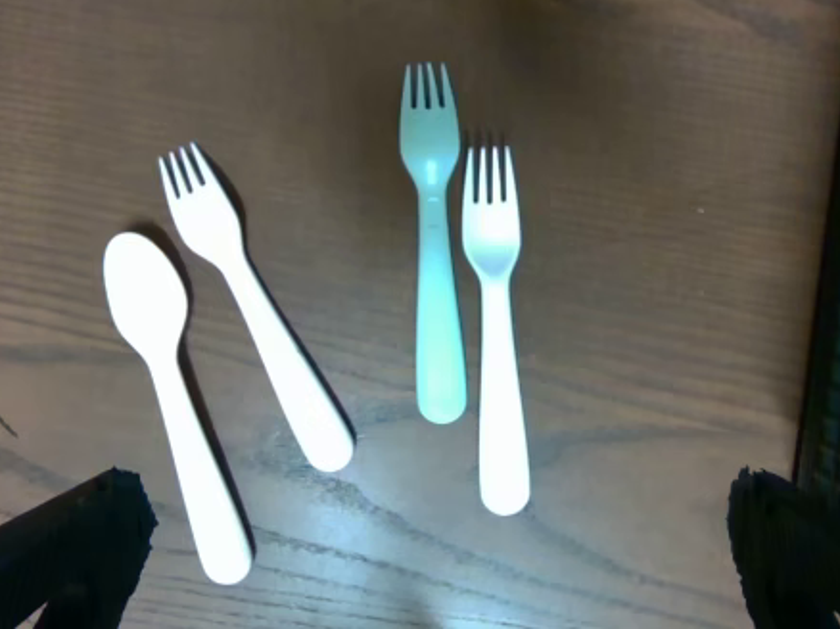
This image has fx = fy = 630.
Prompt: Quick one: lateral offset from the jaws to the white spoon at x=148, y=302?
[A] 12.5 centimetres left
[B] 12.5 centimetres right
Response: A

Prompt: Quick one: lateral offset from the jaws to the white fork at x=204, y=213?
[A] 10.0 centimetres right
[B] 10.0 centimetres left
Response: B

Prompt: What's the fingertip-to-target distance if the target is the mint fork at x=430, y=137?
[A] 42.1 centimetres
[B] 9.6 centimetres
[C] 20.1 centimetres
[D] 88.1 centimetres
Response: C

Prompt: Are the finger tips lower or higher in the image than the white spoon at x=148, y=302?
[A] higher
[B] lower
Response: B

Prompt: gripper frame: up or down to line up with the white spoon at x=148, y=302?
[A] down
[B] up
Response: A

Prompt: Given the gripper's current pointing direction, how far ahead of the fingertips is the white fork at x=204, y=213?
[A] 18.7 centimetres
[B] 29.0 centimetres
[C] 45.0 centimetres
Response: A

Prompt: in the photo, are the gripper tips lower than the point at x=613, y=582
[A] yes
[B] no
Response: B

